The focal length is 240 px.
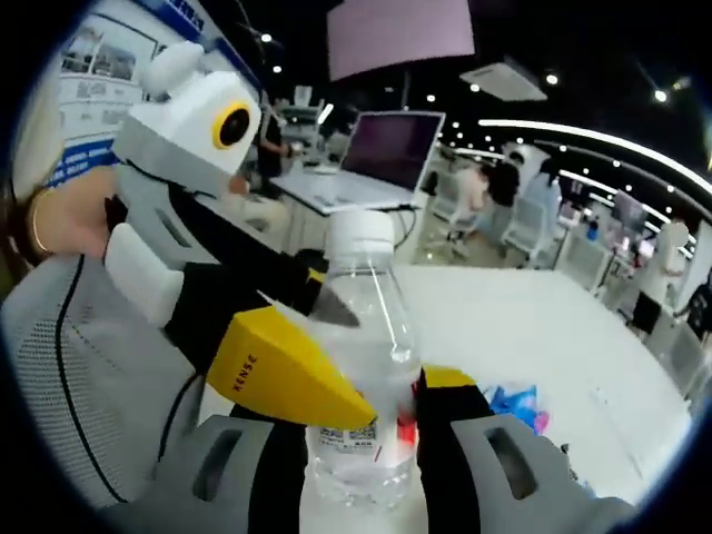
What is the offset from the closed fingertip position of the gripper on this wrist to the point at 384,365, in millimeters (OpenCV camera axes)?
(-3, -17, -47)

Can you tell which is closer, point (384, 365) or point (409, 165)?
point (384, 365)

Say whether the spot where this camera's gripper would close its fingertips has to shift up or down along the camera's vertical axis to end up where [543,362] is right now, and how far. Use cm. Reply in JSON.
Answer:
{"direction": "down", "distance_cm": 12.0}

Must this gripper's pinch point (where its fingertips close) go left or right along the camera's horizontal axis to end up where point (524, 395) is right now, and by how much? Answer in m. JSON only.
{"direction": "right", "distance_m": 0.180}

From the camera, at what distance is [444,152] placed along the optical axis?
427.9cm

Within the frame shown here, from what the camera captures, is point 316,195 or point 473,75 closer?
point 316,195

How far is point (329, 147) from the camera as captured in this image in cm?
393.5

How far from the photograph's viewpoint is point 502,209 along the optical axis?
2.330 metres

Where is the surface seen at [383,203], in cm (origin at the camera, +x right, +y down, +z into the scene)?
(4.9, -12.7, 49.3)

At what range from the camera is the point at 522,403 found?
0.186m

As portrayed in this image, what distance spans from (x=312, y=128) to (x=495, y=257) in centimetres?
370.7

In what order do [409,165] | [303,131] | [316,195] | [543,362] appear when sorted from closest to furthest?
1. [543,362]
2. [316,195]
3. [409,165]
4. [303,131]

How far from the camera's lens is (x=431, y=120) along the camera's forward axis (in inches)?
19.28

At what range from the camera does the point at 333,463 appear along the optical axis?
0.072 metres

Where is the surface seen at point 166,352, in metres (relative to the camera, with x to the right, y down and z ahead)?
(-0.206, 0.095, 0.173)

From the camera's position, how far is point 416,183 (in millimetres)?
522

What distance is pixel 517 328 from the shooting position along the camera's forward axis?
0.379 meters

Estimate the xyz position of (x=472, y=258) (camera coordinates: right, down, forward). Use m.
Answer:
(1.344, -0.045, 2.622)

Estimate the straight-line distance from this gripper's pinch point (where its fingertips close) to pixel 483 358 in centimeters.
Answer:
26.4

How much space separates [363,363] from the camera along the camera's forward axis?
81mm

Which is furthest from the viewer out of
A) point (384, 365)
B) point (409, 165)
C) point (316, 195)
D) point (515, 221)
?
point (515, 221)

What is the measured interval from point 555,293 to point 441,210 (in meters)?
2.177

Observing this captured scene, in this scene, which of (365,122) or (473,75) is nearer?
(365,122)

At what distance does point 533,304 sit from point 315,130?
14.361ft

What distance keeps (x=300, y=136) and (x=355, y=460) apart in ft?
15.019

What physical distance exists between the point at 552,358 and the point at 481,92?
431.1cm
